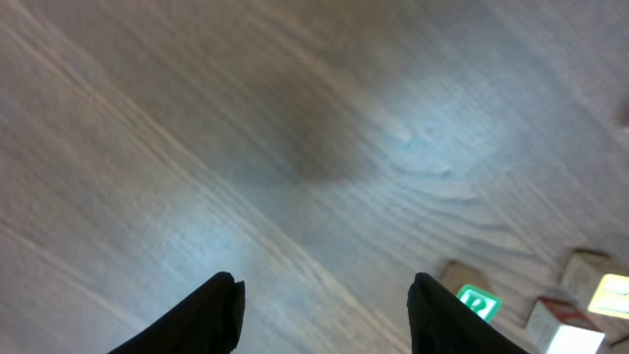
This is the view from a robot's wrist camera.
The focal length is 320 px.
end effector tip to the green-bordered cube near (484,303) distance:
18 centimeters
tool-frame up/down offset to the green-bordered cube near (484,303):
down by 10 centimeters
